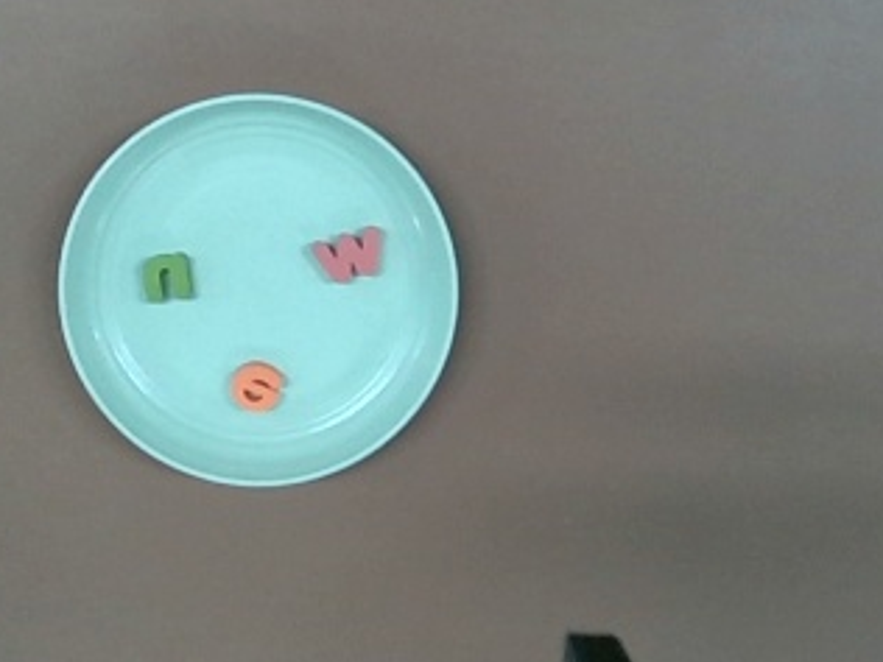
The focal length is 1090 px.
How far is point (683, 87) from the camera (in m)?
0.55
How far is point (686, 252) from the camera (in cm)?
55.9
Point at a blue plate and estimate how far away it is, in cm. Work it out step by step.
Location: (247, 336)
Endpoints: (60, 290), (456, 290)
Size in pixels = 456 − 60 = 396 px
Physical size ≈ 19.8 cm
Depth = focal length × physical size / size in pixels = 1090 × 19.8 / 396 = 54.5 cm
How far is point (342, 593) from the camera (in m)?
0.59
